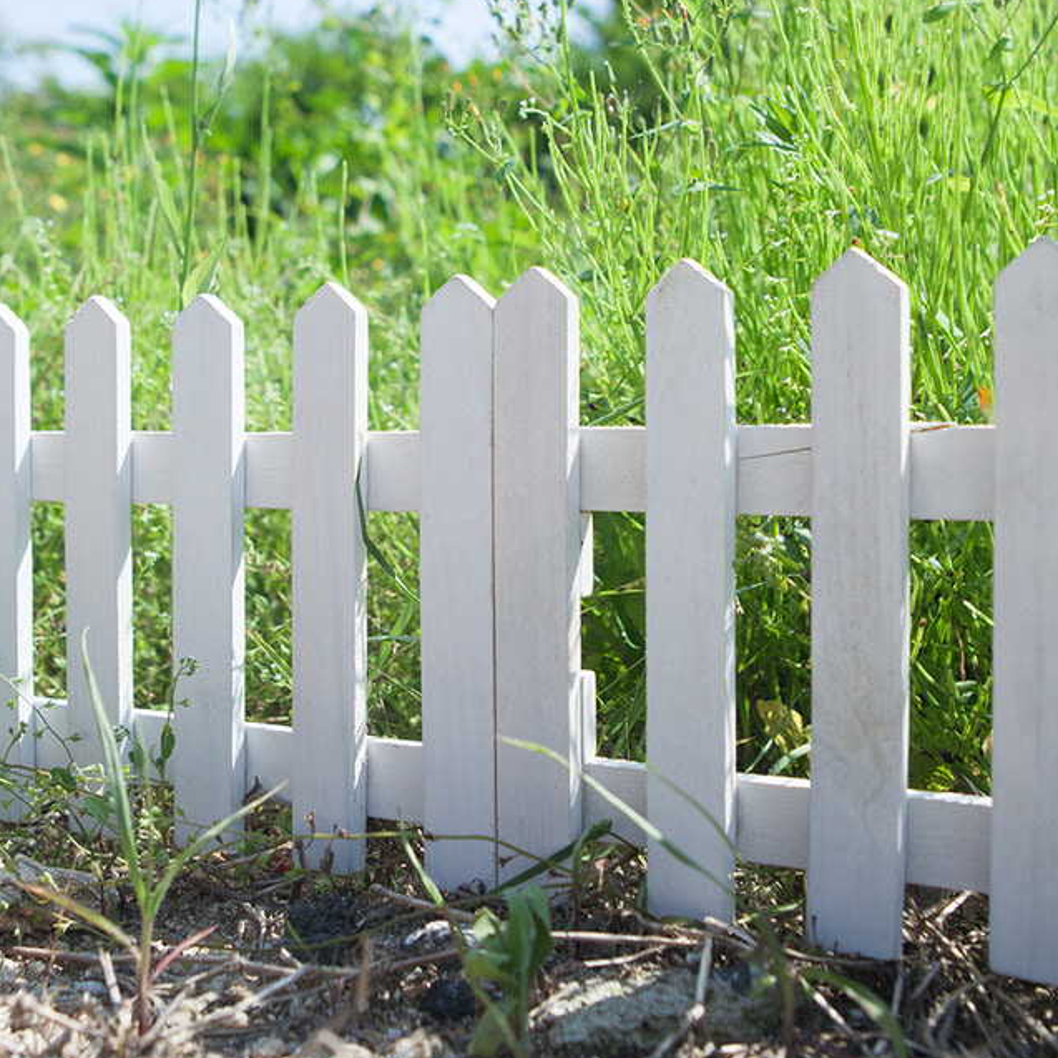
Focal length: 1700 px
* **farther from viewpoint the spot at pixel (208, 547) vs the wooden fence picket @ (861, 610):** spot at pixel (208, 547)
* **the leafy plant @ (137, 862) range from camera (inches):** 27.4
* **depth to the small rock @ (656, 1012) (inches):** 26.8
